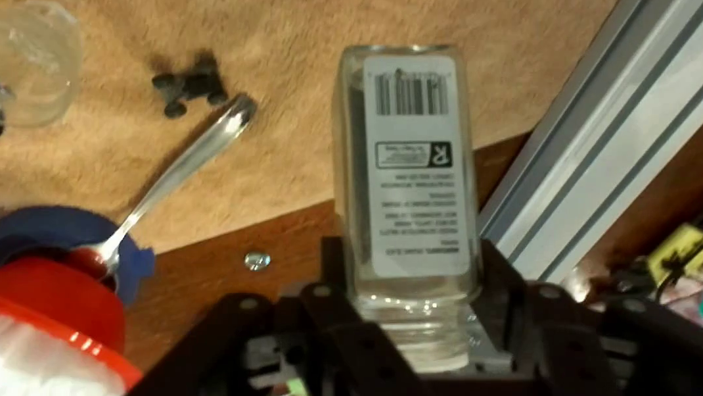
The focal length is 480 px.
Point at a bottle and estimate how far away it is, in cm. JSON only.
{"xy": [401, 123], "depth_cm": 15.3}
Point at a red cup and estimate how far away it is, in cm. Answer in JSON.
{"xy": [33, 290], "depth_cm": 29.3}
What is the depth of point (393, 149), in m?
0.15
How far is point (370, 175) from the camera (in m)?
0.15
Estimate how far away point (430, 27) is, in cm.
28.8
